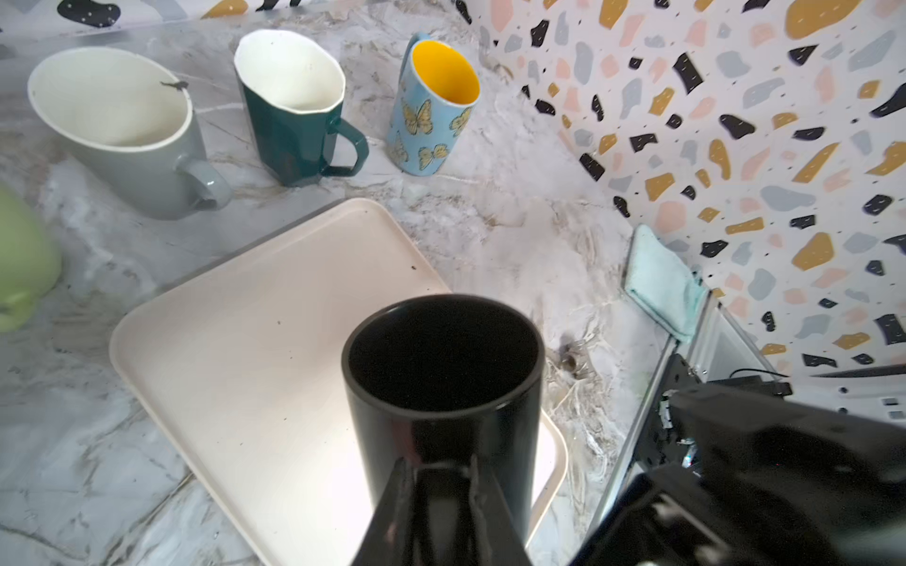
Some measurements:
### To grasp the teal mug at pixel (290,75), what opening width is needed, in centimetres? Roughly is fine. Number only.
8

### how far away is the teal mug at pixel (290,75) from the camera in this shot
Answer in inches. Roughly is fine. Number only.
12

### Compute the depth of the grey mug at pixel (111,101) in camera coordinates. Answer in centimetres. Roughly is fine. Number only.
23

